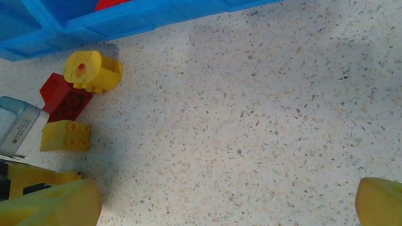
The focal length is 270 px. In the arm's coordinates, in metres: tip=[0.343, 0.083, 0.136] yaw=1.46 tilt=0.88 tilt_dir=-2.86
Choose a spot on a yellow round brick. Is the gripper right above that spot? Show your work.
Yellow round brick: at (92, 70)
Going straight down, the gripper lands at: (299, 189)
Error right in the image ≈ -0.202 m
Error up in the image ≈ 0.122 m
Image right, in the arm's axes = (cos(yaw), sin(yaw)) = (cos(1.46), sin(1.46)) = (0.111, 0.994)
Image up, in the arm's axes = (-sin(yaw), cos(yaw)) = (-0.994, 0.111)
Move = error right * image right + error up * image up = -0.202 * (0.111, 0.994) + 0.122 * (-0.994, 0.111) = (-0.144, -0.187) m
Goal = tip + move = (0.343, 0.083) + (-0.144, -0.187) = (0.199, -0.104) m
Distance to move = sqrt((-0.144)^2 + (-0.187)^2) = 0.236 m
Lined up (within 0.02 m)? 0.236 >= 0.02, so no
